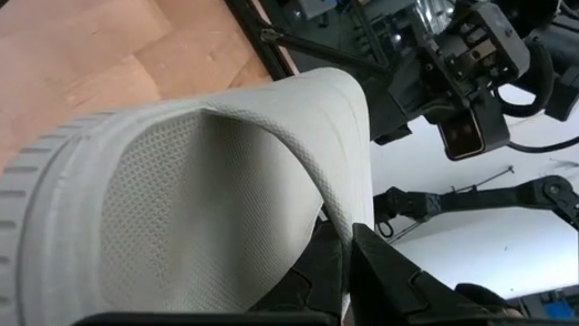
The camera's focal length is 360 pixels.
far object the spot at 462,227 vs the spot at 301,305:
The spot at 462,227.
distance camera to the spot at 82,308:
2.8 in.
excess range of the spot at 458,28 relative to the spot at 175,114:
6.3 in.
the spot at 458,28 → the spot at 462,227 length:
121.8 in.
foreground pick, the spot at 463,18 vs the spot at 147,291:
The spot at 147,291.
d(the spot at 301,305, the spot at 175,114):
2.5 in.
